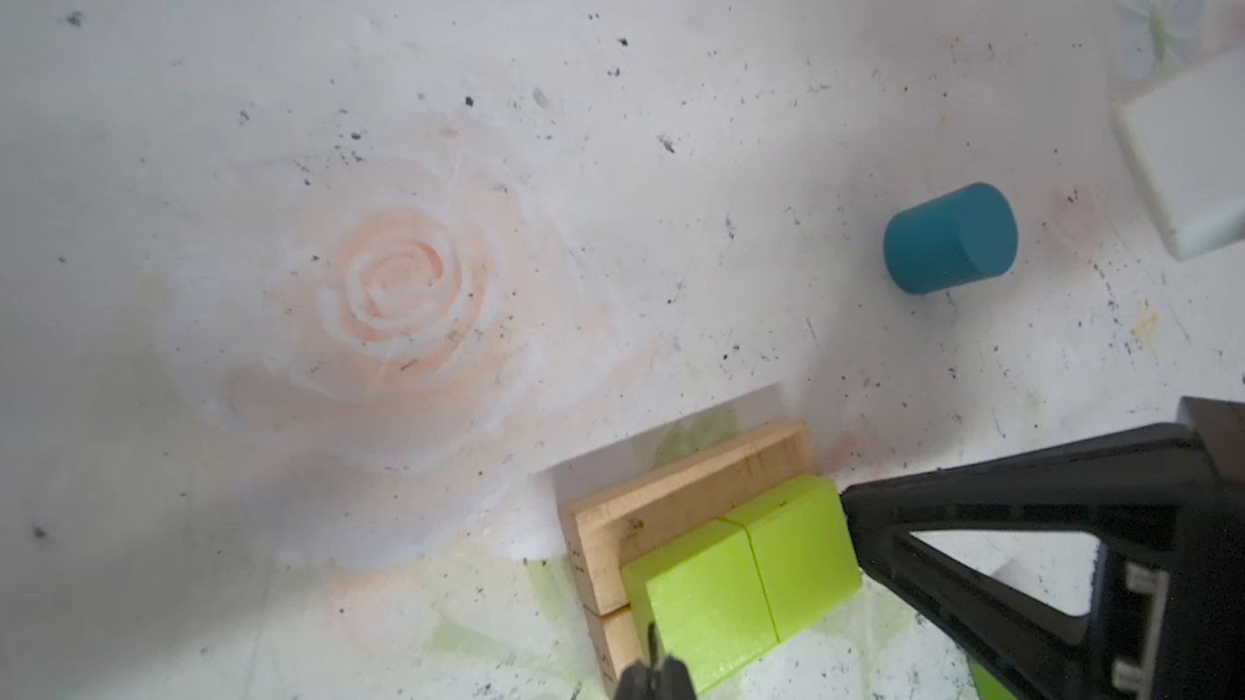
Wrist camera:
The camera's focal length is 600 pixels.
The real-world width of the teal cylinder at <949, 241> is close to 2.8 cm.
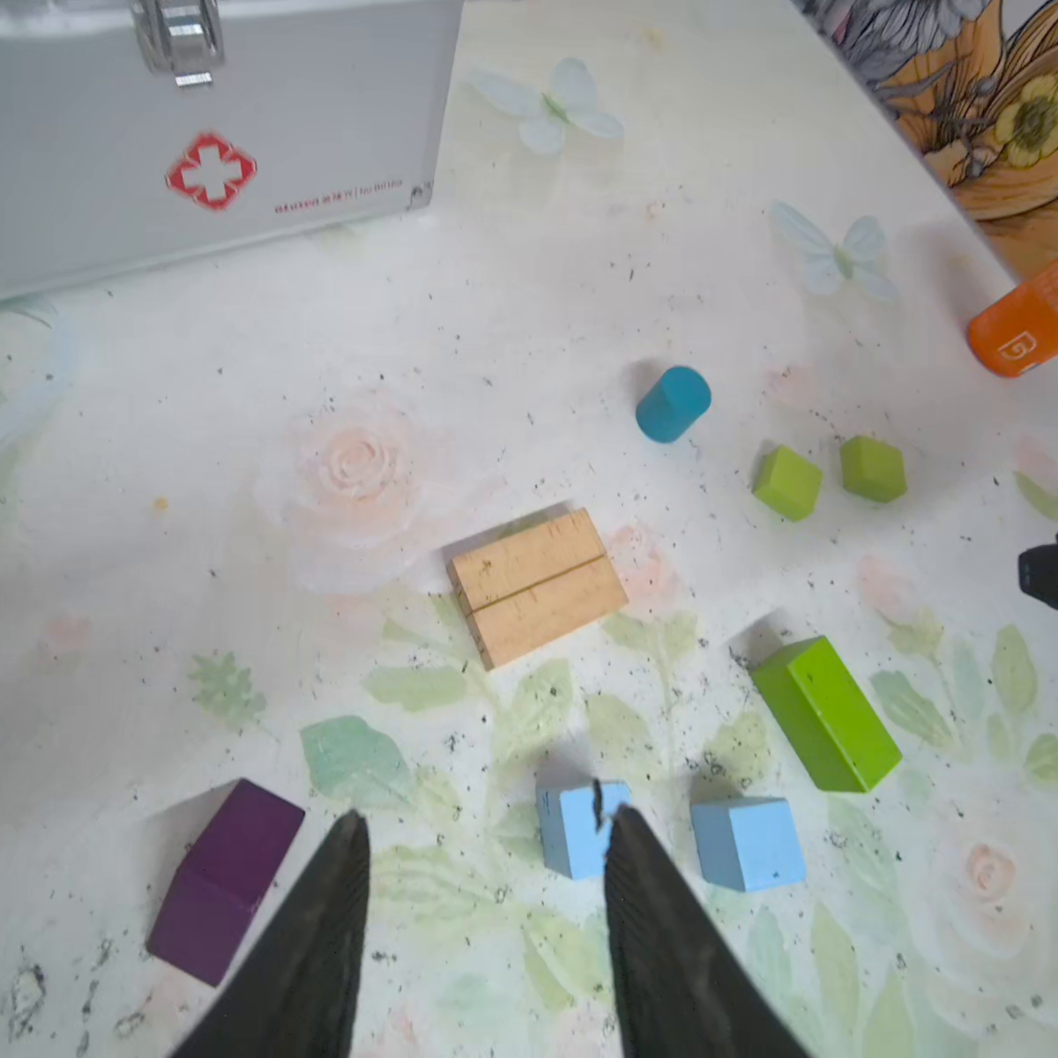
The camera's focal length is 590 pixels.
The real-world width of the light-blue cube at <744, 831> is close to 4.1 cm.
